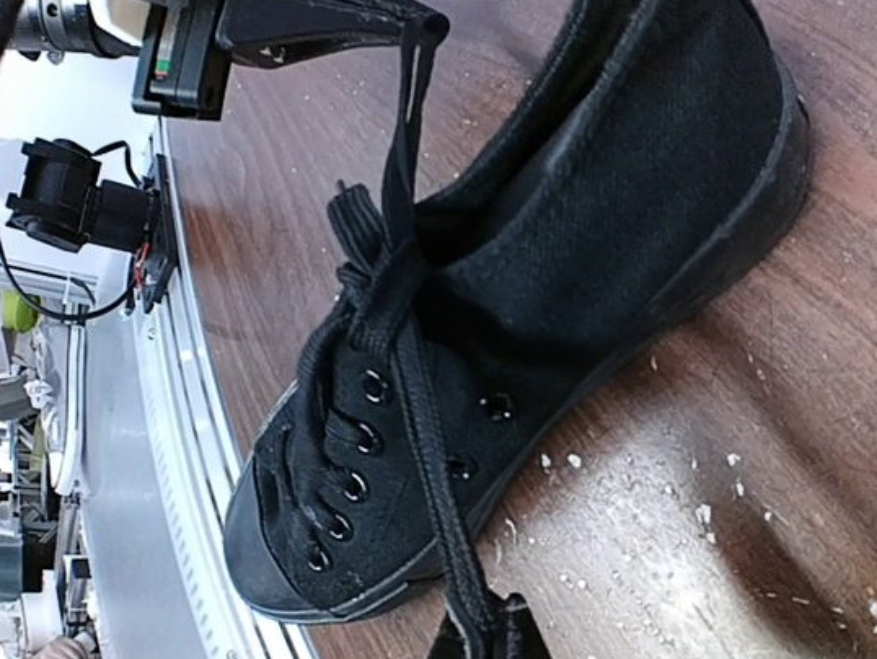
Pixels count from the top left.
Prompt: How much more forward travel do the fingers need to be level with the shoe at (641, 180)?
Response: Roughly 0.036 m.

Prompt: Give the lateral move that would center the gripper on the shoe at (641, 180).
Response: Right 0.027 m.

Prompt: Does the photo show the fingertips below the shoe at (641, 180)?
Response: Yes.

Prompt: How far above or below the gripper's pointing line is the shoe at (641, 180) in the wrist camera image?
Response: Up 0.072 m.

